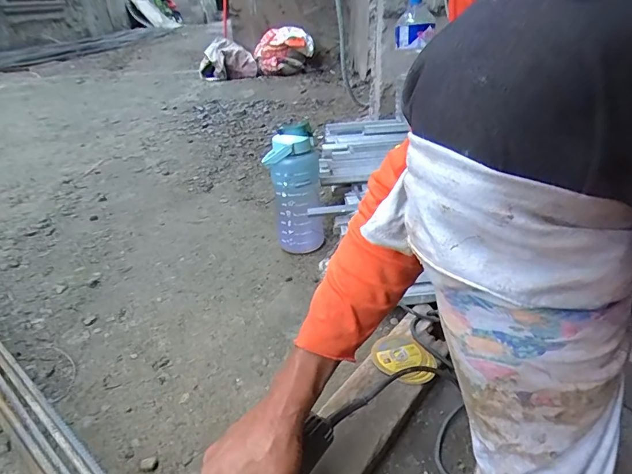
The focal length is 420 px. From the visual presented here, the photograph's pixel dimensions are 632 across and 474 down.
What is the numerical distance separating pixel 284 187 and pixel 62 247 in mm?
656

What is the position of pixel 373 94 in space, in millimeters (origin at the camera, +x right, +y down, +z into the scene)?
(202, -498, 1462)

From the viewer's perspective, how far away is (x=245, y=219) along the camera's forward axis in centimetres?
118.9

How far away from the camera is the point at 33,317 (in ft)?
2.872

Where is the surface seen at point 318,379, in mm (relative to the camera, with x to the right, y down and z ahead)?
(2, 137, 399)

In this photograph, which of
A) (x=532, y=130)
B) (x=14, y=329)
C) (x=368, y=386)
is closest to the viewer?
(x=532, y=130)

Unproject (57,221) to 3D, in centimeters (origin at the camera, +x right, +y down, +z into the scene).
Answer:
(-76.8, -4.7, 124.3)

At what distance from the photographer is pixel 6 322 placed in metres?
0.865

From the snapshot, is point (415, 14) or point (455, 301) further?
point (415, 14)

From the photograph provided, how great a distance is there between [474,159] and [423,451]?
51.0 centimetres

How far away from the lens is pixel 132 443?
2.004 feet

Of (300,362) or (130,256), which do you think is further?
(130,256)

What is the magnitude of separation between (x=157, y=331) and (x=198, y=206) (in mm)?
557

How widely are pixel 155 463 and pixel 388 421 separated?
32.8cm

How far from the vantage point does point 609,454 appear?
322 millimetres

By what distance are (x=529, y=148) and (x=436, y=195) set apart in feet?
0.156

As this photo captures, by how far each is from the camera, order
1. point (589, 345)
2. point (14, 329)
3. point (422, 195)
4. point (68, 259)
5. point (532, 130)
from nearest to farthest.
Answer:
point (532, 130) < point (422, 195) < point (589, 345) < point (14, 329) < point (68, 259)

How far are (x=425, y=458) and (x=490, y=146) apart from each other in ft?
1.683

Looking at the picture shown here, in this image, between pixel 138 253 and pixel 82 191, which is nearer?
pixel 138 253

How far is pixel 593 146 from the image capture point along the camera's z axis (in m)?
0.165

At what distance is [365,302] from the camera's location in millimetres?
407

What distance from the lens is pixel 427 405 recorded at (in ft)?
2.018

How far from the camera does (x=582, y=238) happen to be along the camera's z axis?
0.614ft
